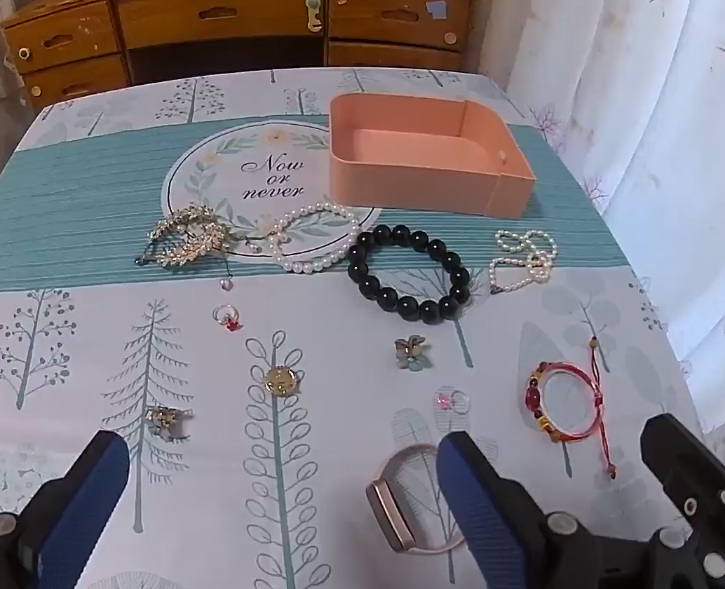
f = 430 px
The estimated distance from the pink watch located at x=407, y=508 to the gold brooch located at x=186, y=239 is twenty-six centimetres.
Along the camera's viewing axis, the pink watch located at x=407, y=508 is twenty-three centimetres out.
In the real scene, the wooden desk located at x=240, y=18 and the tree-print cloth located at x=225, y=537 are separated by one hundred one centimetres, point to point.
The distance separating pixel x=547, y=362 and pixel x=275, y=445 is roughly twenty centimetres.
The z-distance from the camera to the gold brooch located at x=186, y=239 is thirty-three centimetres.
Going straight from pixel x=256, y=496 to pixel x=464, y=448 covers sixteen centimetres.
